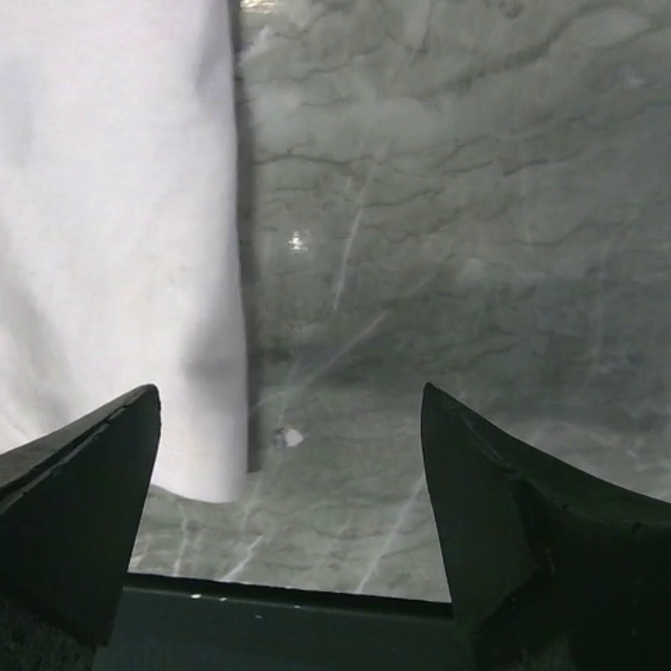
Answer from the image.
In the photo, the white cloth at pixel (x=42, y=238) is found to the left of the gripper.
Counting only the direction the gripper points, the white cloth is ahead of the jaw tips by 4.9 cm.
